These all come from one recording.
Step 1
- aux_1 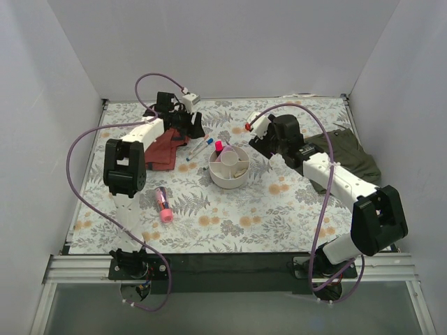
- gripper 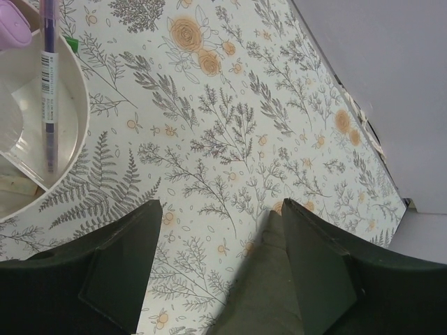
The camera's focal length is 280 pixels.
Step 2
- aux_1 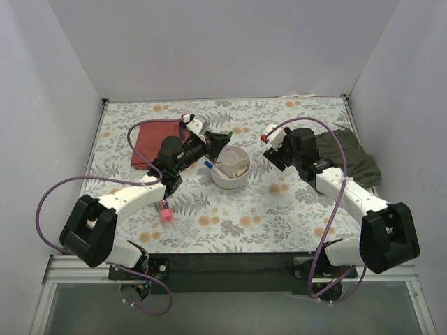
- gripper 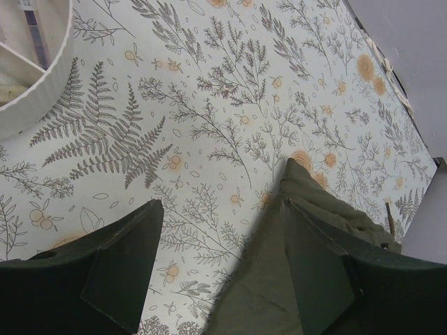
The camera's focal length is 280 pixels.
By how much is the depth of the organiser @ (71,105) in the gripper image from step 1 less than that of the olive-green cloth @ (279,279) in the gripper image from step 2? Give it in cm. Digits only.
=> 10.5
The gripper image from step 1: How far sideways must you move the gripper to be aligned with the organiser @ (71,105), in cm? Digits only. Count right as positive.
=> -10.6
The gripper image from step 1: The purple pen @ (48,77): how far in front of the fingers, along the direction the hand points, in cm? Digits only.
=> 7.5
